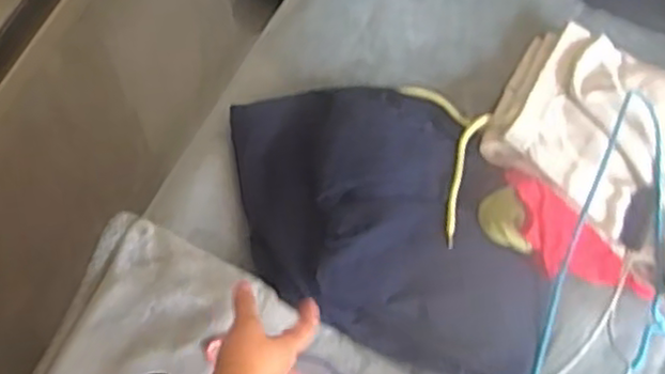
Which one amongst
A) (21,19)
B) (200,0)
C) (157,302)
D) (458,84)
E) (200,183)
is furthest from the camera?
(200,0)

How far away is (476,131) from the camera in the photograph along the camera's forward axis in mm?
828

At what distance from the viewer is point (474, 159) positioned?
0.827m

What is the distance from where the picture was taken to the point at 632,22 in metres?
0.908

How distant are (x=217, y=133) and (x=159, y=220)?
123mm

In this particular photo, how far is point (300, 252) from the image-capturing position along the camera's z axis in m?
0.753

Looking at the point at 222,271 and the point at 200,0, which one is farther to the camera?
the point at 200,0

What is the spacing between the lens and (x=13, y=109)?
4.344 ft

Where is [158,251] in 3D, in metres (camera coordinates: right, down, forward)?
(-0.188, 0.070, 0.755)

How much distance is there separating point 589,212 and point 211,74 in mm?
812

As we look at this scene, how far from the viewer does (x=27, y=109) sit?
1.334 meters

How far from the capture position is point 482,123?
823 mm

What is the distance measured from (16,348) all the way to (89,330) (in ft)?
1.998

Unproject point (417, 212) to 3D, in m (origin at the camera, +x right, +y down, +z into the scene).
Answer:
(0.085, 0.027, 0.757)

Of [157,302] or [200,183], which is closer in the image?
[157,302]

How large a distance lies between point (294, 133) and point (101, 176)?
0.700 metres

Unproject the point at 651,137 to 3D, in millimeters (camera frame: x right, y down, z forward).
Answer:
(341, -52, 839)

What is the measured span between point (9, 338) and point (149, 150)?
441 millimetres

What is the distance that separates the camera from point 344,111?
0.787 m

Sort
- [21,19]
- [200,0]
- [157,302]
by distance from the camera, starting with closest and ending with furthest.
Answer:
[157,302] < [21,19] < [200,0]

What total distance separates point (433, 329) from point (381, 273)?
0.076 meters

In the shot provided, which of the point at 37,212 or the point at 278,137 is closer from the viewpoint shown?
the point at 278,137

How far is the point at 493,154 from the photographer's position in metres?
0.829
